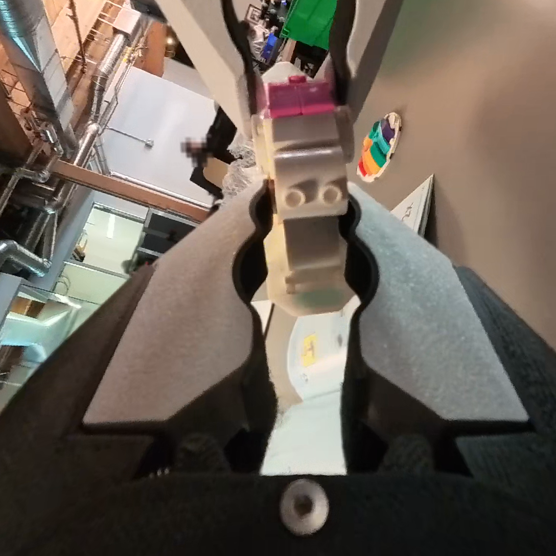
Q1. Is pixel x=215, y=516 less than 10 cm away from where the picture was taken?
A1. Yes

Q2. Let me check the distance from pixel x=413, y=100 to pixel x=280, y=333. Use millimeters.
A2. My estimate is 281 mm.

